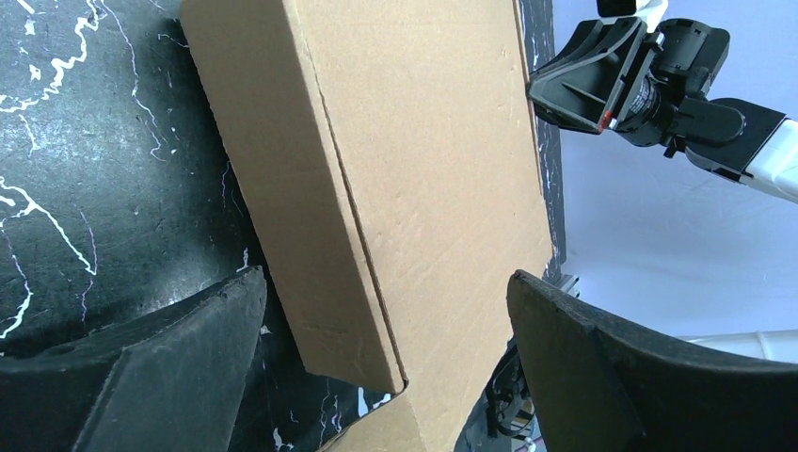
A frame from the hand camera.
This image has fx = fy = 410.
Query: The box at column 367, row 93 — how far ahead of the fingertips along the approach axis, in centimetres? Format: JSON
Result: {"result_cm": 6.7}
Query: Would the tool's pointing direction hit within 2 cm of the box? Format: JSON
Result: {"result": false}
